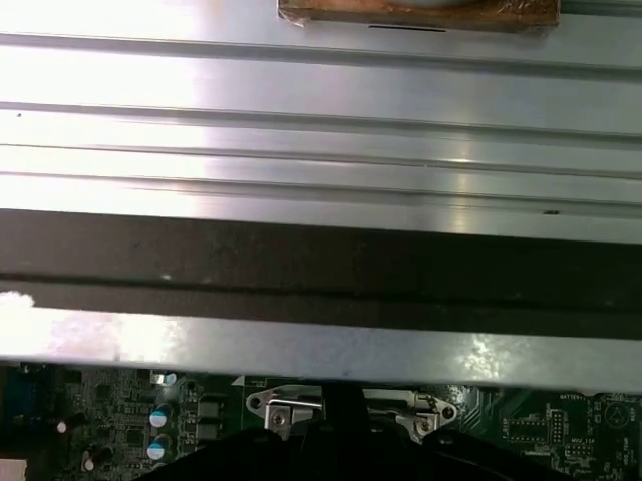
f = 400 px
In this image, the spot at x=40, y=463 is behind the spot at x=433, y=443 by roughly 2.7 inches.
The camera sees the spot at x=426, y=171 at a depth of 9.1 inches.
From the viewpoint of this photo, the spot at x=147, y=125 is 9.0 inches away.
